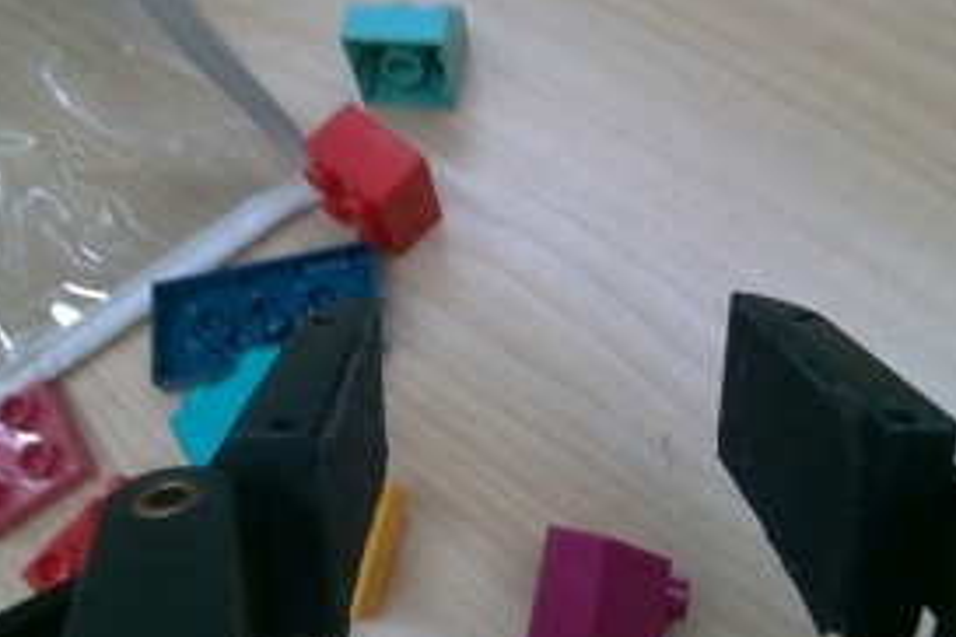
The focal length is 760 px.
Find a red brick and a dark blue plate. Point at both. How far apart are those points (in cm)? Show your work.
Red brick: at (372, 180), depth: about 20.3 cm
Dark blue plate: at (246, 316), depth: about 21.0 cm
Gap across the image: about 5.1 cm
Depth gap = 21.0 - 20.3 = 0.7 cm
Distance = sqrt(gap across the image^2 + depth gap^2) = sqrt(5.1^2 + 0.7^2) = 5.1 cm
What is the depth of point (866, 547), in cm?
7.3
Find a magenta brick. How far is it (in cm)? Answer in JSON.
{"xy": [600, 614], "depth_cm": 15.5}
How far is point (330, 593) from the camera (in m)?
0.074
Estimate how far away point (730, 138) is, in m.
0.235
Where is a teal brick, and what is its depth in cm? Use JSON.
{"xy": [404, 50], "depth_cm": 22.9}
